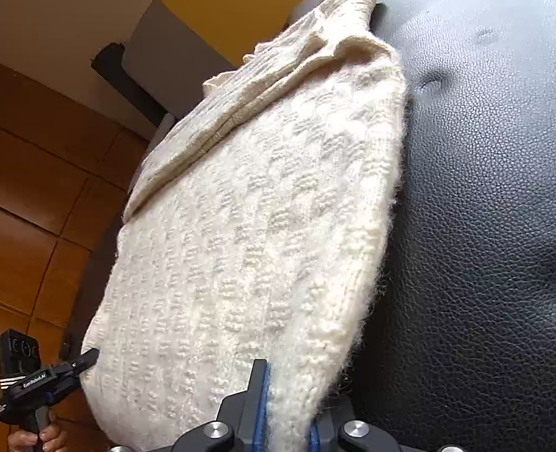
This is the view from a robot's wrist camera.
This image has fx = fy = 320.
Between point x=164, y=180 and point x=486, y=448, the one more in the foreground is point x=486, y=448.
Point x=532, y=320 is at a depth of 2.9 inches.
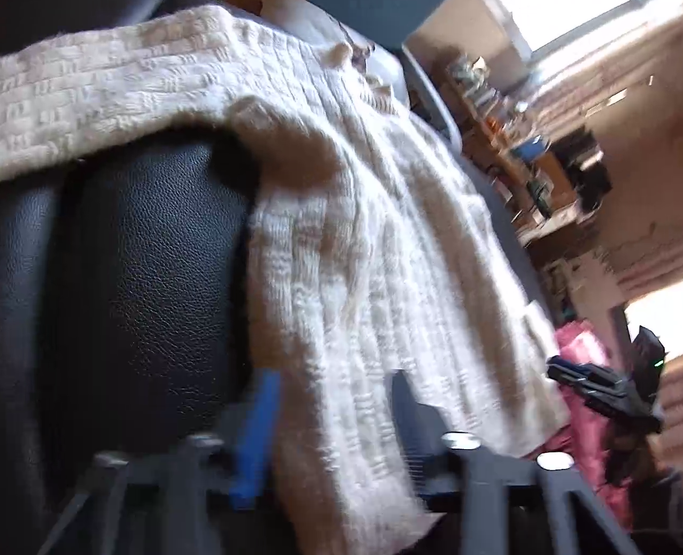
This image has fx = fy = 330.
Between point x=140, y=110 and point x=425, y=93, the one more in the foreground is point x=140, y=110.
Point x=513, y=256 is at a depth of 25.2 inches.
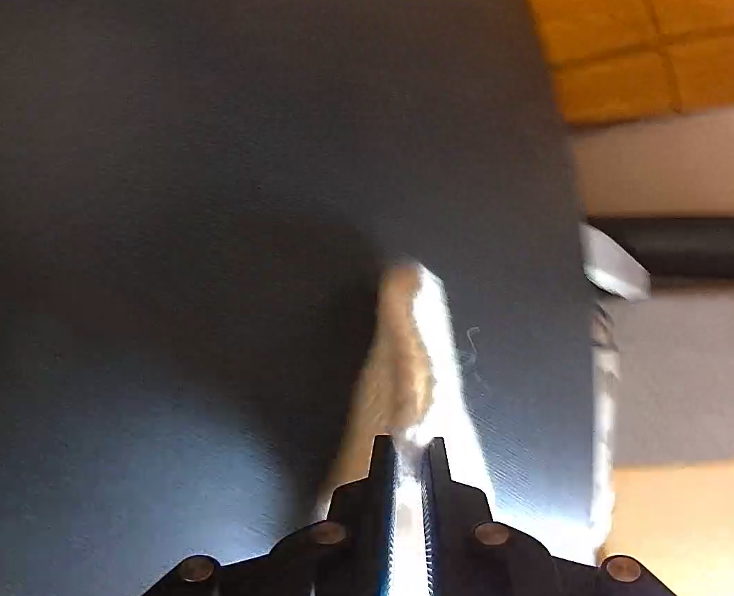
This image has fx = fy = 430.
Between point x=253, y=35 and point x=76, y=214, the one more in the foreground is point x=76, y=214.
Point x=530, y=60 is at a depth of 14.3 inches.
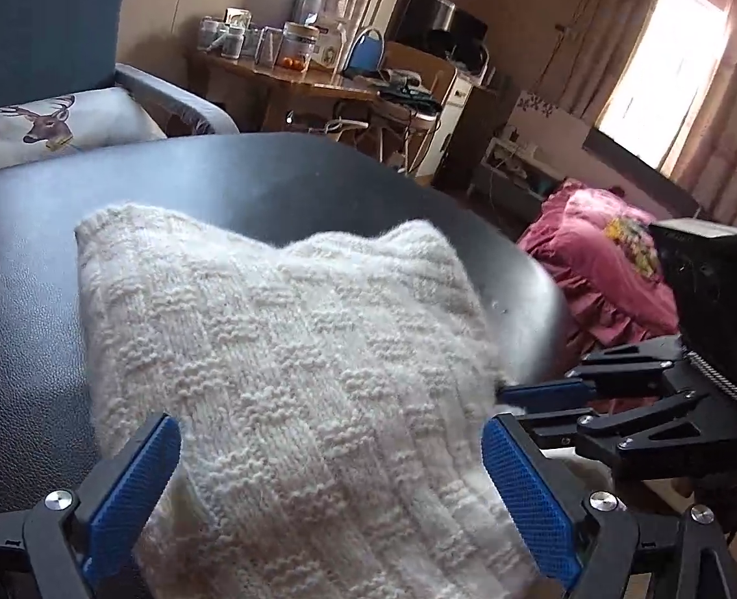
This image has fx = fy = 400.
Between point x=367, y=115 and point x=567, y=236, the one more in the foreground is point x=567, y=236.
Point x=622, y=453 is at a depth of 5.8 inches.
